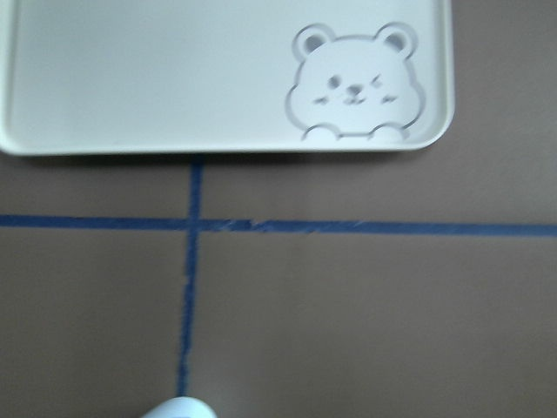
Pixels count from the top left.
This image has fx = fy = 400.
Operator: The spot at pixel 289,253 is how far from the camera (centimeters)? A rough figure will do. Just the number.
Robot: 33
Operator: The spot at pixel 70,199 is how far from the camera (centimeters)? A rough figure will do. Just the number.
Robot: 33
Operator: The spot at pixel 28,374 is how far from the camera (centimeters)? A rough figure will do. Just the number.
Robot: 32
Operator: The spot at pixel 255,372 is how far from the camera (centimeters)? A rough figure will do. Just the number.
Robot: 32
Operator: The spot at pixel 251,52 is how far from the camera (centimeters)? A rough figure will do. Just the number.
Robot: 34
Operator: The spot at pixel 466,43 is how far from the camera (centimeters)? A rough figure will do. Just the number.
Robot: 34
